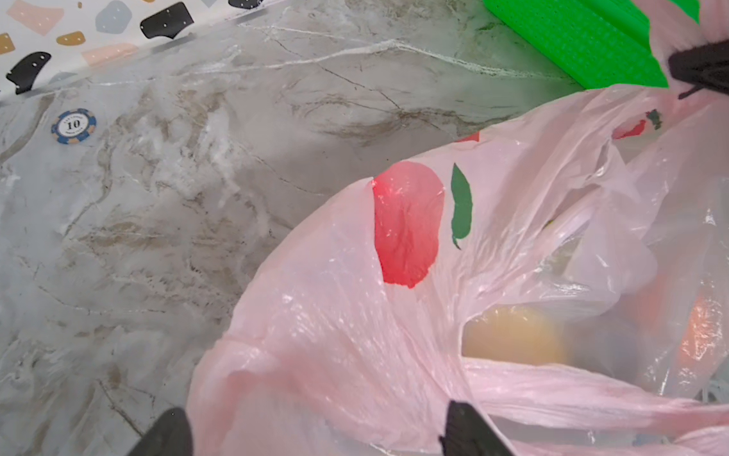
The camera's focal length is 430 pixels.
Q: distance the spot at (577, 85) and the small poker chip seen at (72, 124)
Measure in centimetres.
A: Straight line: 50.2 cm.
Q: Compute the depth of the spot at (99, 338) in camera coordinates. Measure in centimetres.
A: I'd estimate 30.0 cm.
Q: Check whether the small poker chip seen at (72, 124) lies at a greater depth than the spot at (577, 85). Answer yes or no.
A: No
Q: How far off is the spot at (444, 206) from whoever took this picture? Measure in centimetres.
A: It's about 20.4 cm away.
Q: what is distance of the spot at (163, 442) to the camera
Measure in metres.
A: It's about 0.077 m away.
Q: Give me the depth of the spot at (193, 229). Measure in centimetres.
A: Close to 34.6 cm.
